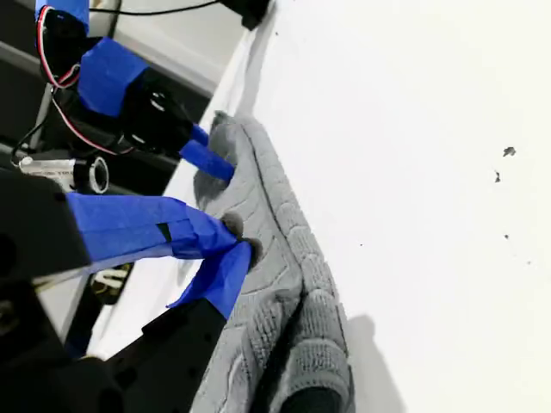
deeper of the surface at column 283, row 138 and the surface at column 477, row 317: The surface at column 283, row 138
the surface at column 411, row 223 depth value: 6 inches
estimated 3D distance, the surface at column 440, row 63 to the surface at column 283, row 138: 6 inches
